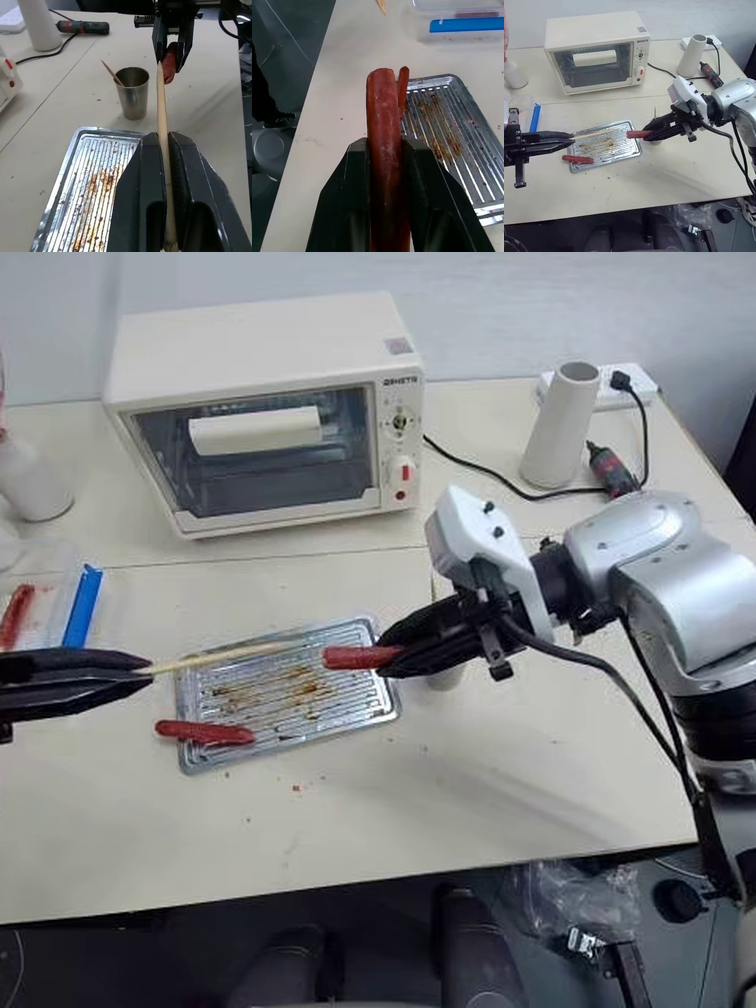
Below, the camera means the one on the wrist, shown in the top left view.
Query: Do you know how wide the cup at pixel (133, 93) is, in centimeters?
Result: 4.9 cm
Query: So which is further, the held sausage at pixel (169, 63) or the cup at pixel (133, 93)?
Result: the cup
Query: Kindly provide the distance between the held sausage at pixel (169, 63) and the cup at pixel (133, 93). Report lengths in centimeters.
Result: 13.2 cm
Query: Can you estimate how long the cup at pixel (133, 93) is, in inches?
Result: 3.7 in
